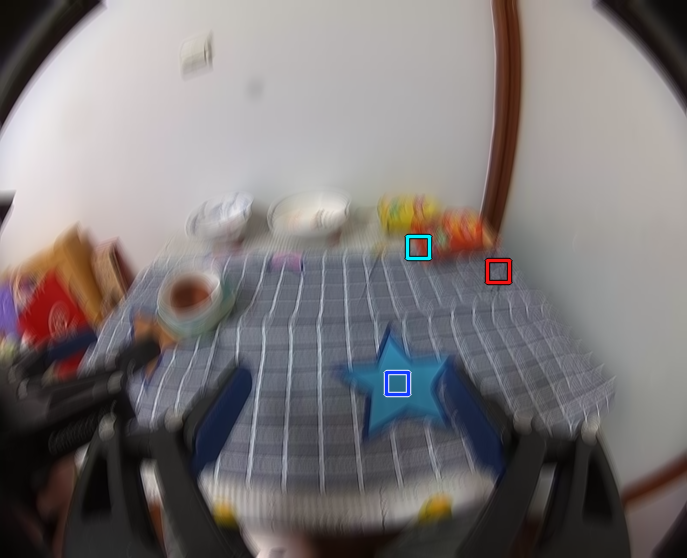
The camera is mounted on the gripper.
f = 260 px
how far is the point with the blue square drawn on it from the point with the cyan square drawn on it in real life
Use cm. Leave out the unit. 35.4
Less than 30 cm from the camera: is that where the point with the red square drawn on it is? no
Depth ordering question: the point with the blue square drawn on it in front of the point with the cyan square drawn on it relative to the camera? yes
